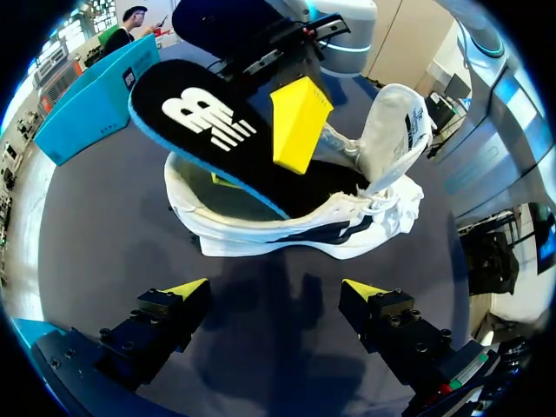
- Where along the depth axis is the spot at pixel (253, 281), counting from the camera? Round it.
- It's roughly 0.19 meters from the lens.
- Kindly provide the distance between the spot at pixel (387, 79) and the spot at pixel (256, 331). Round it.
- Somewhere around 2.79 meters.
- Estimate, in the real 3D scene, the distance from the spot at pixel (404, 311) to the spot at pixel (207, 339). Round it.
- Estimated: 0.19 meters.
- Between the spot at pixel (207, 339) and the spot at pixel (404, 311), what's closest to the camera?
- The spot at pixel (404, 311) is closest.
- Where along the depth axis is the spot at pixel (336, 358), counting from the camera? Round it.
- Looks like 0.16 meters.
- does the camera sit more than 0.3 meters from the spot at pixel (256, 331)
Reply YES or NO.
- NO.
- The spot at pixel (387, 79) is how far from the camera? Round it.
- It's about 1.60 meters away.
